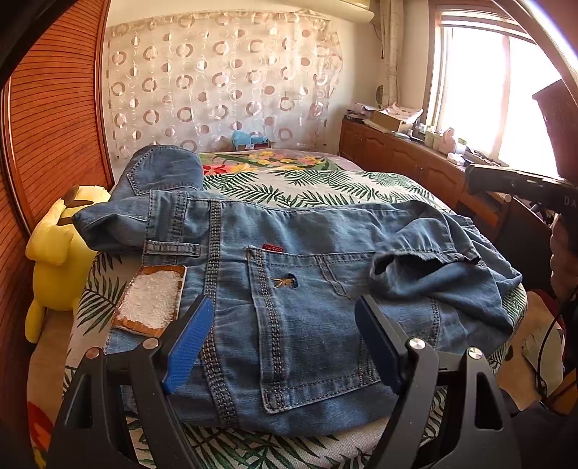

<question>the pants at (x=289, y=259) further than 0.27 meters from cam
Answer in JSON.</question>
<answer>{"estimate": false}</answer>
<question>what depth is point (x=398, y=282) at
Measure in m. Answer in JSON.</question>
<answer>{"estimate_m": 0.180}</answer>
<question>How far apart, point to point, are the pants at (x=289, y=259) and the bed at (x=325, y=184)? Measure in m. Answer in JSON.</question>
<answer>{"estimate_m": 0.262}</answer>
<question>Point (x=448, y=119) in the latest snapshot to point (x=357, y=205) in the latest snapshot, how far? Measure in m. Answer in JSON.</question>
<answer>{"estimate_m": 1.994}</answer>
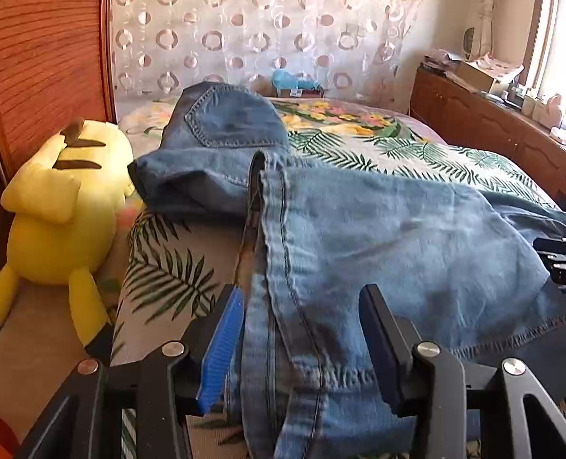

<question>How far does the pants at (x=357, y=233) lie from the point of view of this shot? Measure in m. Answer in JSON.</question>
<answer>{"estimate_m": 0.225}</answer>
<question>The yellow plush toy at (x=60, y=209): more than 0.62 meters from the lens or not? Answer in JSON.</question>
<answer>{"estimate": false}</answer>
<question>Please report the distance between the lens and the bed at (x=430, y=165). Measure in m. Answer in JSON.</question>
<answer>{"estimate_m": 0.437}</answer>
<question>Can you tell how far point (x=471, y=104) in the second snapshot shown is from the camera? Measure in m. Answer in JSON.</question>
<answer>{"estimate_m": 1.503}</answer>
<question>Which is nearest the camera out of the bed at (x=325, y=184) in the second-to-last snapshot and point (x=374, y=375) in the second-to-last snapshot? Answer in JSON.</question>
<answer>{"estimate": "point (x=374, y=375) in the second-to-last snapshot"}</answer>
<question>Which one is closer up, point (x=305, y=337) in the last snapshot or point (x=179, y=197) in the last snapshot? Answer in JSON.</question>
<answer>{"estimate": "point (x=305, y=337) in the last snapshot"}</answer>
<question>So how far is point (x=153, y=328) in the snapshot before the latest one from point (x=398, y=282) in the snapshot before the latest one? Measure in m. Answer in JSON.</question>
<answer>{"estimate_m": 0.202}</answer>
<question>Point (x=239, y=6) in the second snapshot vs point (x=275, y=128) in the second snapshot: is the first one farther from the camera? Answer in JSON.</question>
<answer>{"estimate": true}</answer>
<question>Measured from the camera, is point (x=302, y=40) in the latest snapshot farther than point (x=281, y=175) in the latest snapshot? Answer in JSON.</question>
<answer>{"estimate": true}</answer>
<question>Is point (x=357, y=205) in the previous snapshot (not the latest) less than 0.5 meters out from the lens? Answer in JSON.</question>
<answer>{"estimate": true}</answer>
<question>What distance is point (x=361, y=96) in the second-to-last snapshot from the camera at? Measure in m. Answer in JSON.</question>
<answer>{"estimate_m": 1.928}</answer>
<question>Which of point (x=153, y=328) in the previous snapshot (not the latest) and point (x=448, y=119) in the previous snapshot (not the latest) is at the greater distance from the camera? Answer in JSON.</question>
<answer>{"estimate": "point (x=448, y=119) in the previous snapshot (not the latest)"}</answer>
